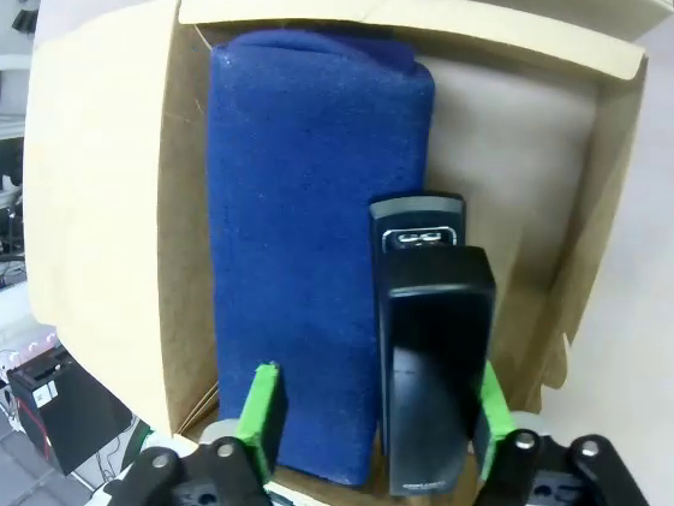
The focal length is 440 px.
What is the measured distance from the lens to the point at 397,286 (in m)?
0.102

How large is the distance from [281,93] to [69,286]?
22.0 cm

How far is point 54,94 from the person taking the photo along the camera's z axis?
0.234 meters

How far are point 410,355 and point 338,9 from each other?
116 mm

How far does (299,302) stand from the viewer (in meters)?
0.168

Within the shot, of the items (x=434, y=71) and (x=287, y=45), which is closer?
(x=287, y=45)

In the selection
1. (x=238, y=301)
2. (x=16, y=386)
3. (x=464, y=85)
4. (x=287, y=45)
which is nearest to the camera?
(x=287, y=45)

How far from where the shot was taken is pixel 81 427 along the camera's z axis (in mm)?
1559

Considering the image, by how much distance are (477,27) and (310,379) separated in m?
0.150

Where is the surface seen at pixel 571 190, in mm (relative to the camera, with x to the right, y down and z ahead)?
(118, -33, 195)

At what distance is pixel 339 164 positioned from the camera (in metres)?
0.146

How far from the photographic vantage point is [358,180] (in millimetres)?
146

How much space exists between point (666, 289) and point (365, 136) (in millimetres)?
184

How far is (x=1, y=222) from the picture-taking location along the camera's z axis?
1.530 meters

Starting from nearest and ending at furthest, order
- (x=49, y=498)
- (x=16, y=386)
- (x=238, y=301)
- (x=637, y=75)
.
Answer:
1. (x=637, y=75)
2. (x=238, y=301)
3. (x=16, y=386)
4. (x=49, y=498)

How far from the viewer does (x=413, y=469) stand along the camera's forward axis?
0.137 meters

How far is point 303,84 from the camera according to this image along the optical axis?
0.458 feet

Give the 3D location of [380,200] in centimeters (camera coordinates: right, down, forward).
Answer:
(1.4, -1.7, 14.0)

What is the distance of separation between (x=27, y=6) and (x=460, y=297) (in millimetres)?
2643

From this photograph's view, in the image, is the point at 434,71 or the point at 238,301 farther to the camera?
the point at 434,71

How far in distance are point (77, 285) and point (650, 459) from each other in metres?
0.400

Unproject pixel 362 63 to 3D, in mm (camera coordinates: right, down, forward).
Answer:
(8, -63, 134)
